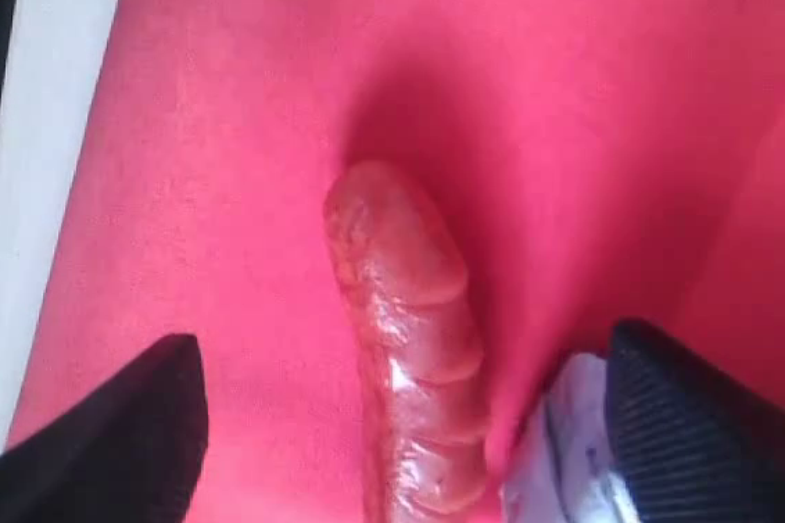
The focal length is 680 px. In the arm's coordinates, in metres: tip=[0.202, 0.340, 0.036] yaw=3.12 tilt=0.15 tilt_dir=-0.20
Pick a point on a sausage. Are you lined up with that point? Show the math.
Sausage: pixel (404, 354)
Spot straight below the gripper: (414, 328)
Gap right in the image ≈ -0.002 m
Gap up in the image ≈ -0.006 m
Image right, in the arm's axes = (cos(yaw), sin(yaw)) = (cos(3.12), sin(3.12)) = (-1.000, 0.022)
Image up, in the arm's axes = (-sin(yaw), cos(yaw)) = (-0.022, -1.000)
Move = gap right × image right + gap up × image up = -0.002 × (-1.000, 0.022) + (-0.006) × (-0.022, -1.000) = (0.002, 0.006) m
Goal = tip + move = (0.202, 0.340) + (0.002, 0.006) = (0.204, 0.346) m
Distance to move = √(0.002² + 0.006²) = 0.006 m
Lined up (within 0.02 m)? 0.006 < 0.02, so yes
